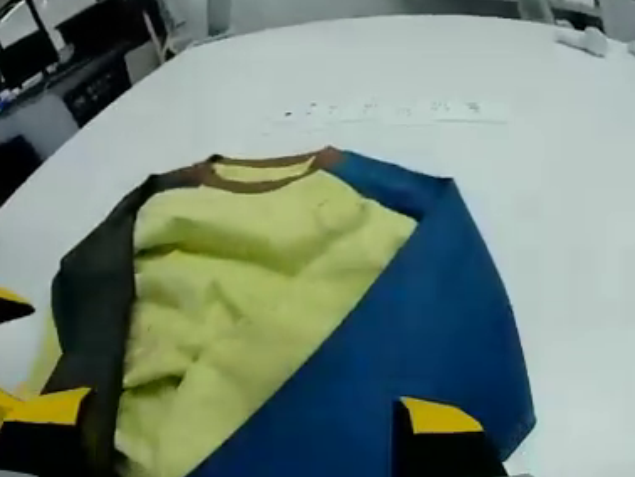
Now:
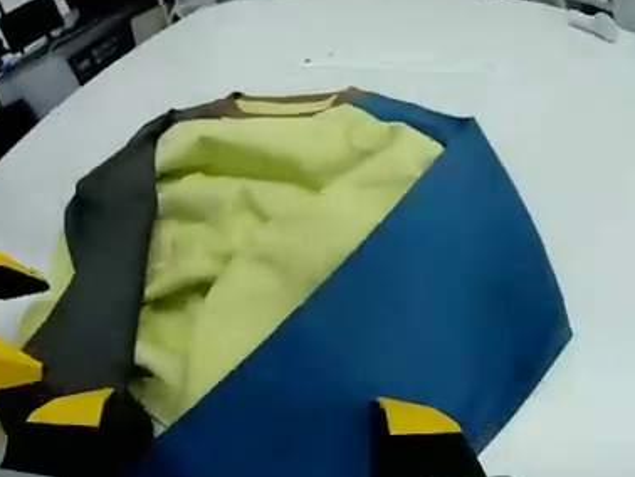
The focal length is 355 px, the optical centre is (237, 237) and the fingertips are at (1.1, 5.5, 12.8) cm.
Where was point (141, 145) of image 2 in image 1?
[120, 220]
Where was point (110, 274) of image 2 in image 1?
[94, 351]
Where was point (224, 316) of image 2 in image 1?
[194, 412]
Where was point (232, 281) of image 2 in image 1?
[201, 376]
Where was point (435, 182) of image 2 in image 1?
[408, 263]
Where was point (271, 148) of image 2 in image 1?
[243, 230]
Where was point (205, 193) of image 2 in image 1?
[180, 278]
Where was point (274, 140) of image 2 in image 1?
[246, 220]
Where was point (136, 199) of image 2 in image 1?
[116, 278]
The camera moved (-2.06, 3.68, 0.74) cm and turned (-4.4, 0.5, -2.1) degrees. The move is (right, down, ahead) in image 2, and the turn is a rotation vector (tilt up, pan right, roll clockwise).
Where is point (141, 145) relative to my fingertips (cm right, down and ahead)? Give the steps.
In image 1: (120, 220)
Lens distortion: too large to triangulate
Depth: about 30.7 cm
Right of the camera: about -8.7 cm
Down from the camera: about -8.4 cm
Offset = (right, down, depth) - fingertips = (-8.7, -8.4, 30.7) - (1.1, 5.5, 12.8) = (-9.8, -13.9, 17.9) cm
Is that point where the fingertips would close? no
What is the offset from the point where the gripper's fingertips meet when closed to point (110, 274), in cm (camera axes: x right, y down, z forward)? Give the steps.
In image 1: (94, 351)
Lens distortion: too large to triangulate
Depth: about 20.8 cm
Right of the camera: about -7.9 cm
Down from the camera: about 2.3 cm
Offset = (right, down, depth) - fingertips = (-7.9, 2.3, 20.8) - (1.1, 5.5, 12.8) = (-9.0, -3.2, 8.0) cm
Is that point where the fingertips would close? no
